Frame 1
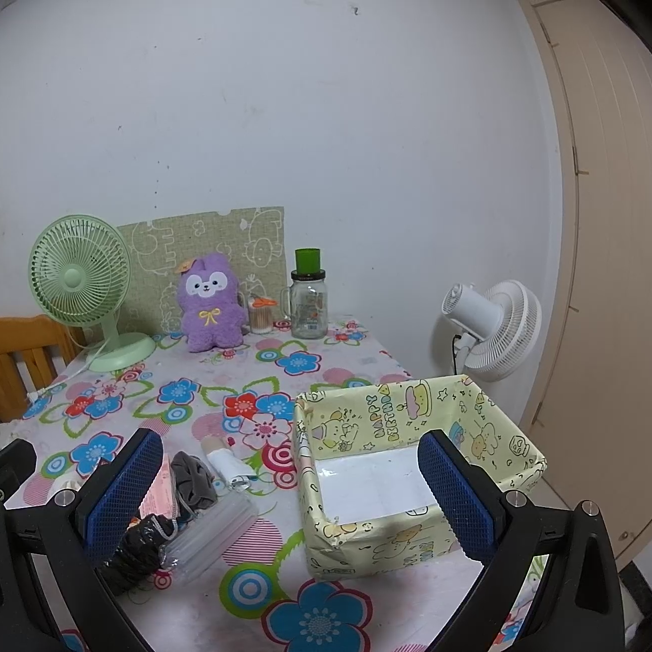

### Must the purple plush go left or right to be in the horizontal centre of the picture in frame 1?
right

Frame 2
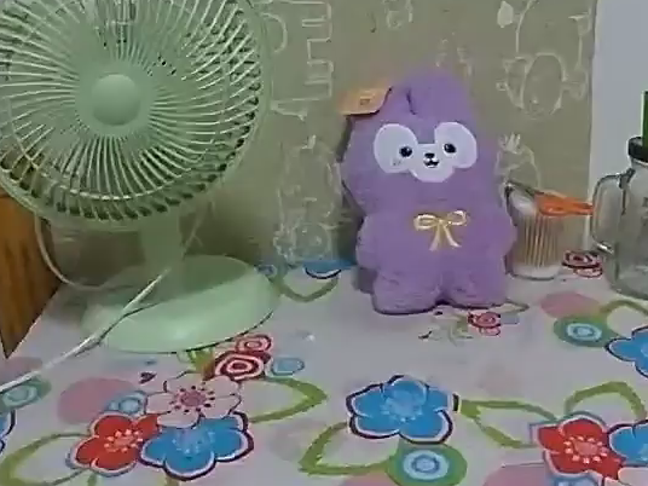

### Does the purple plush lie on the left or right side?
right

